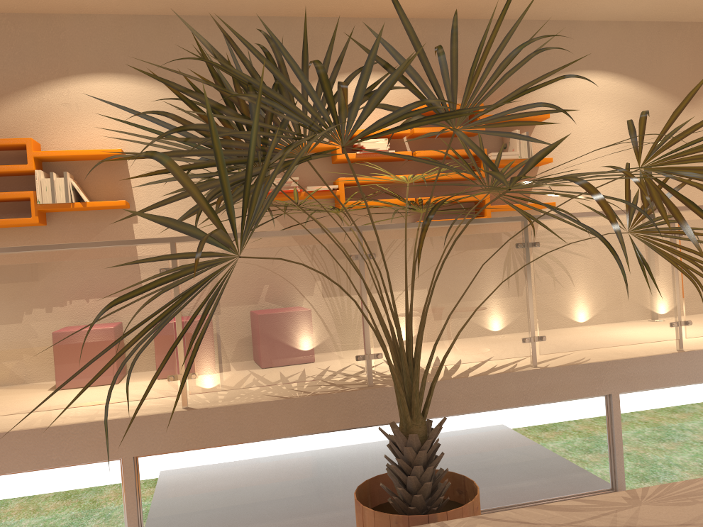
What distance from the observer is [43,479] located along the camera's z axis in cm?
314

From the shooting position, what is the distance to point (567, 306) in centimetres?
373

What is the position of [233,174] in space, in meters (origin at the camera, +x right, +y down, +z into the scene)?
(-0.47, -0.36, 2.53)

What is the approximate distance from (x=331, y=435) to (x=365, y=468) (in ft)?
0.90

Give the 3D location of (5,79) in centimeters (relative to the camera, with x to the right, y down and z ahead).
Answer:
(-242, -128, 441)

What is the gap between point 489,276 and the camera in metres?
3.63

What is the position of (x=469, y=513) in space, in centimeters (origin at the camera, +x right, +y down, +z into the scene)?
(51, 108, 271)

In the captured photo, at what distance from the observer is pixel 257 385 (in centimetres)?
335

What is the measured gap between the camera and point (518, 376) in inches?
143

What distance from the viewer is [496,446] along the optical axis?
143 inches

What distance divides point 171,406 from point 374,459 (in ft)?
3.76

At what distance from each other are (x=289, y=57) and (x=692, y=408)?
3514 millimetres

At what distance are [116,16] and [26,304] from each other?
2.46 m

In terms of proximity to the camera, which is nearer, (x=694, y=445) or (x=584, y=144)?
(x=694, y=445)

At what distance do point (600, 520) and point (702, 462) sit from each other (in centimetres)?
199

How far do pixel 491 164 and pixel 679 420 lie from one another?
3.01 metres

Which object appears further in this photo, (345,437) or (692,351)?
(692,351)

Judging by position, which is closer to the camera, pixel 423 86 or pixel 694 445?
pixel 423 86

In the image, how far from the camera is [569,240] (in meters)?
3.74

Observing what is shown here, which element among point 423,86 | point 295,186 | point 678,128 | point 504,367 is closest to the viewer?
point 423,86

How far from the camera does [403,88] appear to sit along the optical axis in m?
2.23

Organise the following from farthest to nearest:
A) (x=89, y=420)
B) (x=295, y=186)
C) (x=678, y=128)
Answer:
(x=295, y=186), (x=89, y=420), (x=678, y=128)

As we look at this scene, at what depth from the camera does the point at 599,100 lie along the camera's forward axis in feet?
17.7
